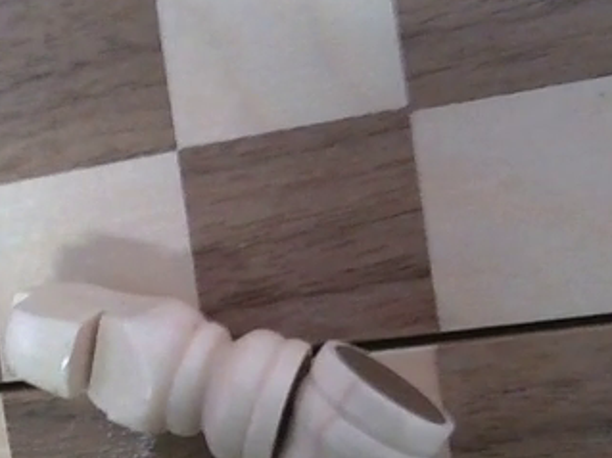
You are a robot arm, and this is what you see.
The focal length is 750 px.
### The point at (564, 121) — depth?
9.4 cm

### Between the point at (244, 206) and the point at (259, 445), how far is it?
3.2 cm

### Looking at this photo, what's the depth of the point at (244, 206)?
9.9 cm

### I need the actual distance from the point at (248, 87) to the point at (476, 25), not the on-screen one.
2.9 cm

### How far does the point at (589, 388) sit from the point at (417, 365)?
2.1 cm

### Depth reading at the point at (248, 87)?
10.0 cm

